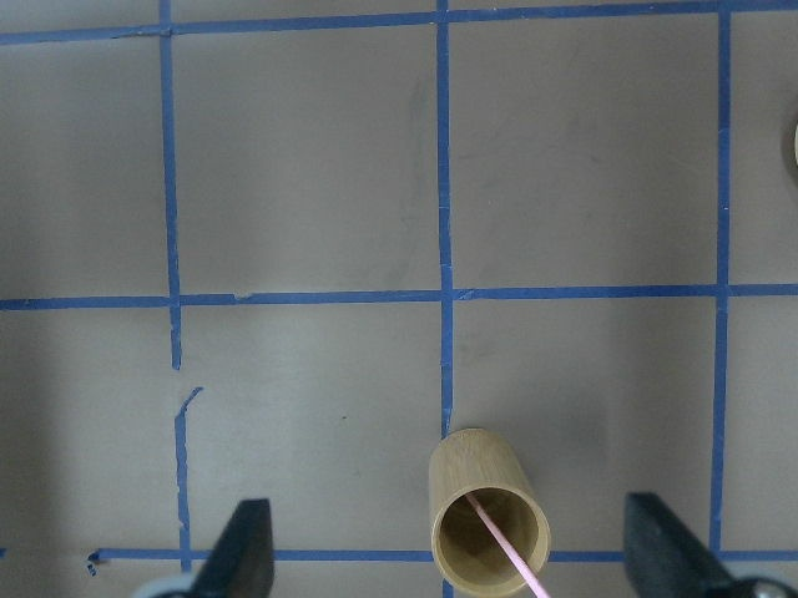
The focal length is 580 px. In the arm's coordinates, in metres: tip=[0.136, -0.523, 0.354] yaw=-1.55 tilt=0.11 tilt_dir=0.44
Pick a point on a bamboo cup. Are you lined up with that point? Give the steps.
Bamboo cup: at (475, 461)
Where the gripper would land: (435, 361)
Error right in the picture ~ 0.028 m
Error up in the picture ~ -0.068 m
Picture right, in the arm's axes = (cos(yaw), sin(yaw)) = (cos(-1.55), sin(-1.55)) = (0.021, -1.000)
Picture up, in the arm's axes = (-sin(yaw), cos(yaw)) = (1.000, 0.021)
Move = error right * picture right + error up * picture up = 0.028 * (0.021, -1.000) + (-0.068) * (1.000, 0.021) = (-0.067, -0.029) m
Target = tip + move = (0.136, -0.523) + (-0.067, -0.029) = (0.069, -0.552) m
Length of the move = sqrt((-0.067)**2 + (-0.029)**2) = 0.073 m
Lined up (within 0.02 m)? 0.073 >= 0.02, so no
